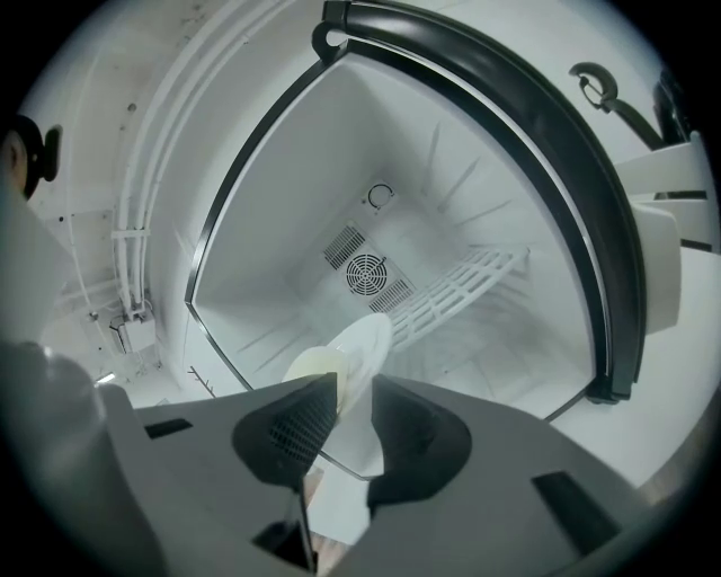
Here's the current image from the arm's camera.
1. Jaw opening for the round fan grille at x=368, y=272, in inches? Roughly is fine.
About 3in.
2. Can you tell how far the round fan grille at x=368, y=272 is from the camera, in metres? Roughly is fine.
About 0.32m.
